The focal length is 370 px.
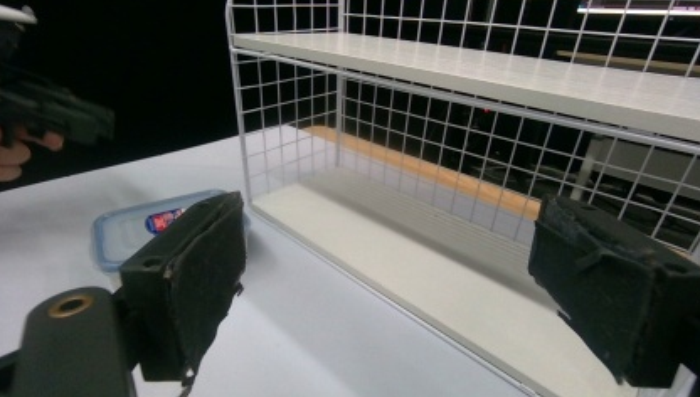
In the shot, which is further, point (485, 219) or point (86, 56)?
point (86, 56)

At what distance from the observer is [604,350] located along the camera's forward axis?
0.224 feet

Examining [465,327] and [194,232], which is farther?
[465,327]

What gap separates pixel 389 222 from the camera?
0.415 metres

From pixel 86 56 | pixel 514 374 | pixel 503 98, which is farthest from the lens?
pixel 86 56

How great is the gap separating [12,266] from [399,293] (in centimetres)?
36.3

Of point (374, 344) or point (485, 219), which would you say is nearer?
point (374, 344)

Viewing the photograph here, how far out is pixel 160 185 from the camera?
0.499m

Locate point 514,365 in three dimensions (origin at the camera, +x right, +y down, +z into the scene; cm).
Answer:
(11.6, 11.9, 25.8)

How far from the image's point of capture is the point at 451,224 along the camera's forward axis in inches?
16.37

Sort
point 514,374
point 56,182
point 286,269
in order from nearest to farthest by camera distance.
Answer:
point 514,374 < point 286,269 < point 56,182

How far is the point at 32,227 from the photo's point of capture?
1.317 feet

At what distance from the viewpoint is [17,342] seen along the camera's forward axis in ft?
0.899

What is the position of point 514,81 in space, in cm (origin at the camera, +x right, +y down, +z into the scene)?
(10.4, -7.4, 23.0)

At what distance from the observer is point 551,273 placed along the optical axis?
3.27 inches

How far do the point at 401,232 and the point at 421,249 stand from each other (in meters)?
0.034

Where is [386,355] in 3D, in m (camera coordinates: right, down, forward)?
(0.028, 0.119, 0.278)

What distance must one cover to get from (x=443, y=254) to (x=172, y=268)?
33.2cm

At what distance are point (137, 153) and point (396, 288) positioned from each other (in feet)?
1.916

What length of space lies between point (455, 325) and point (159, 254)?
26.7 cm

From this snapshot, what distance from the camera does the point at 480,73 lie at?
250 mm

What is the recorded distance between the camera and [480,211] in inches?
17.85

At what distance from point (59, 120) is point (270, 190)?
0.791ft
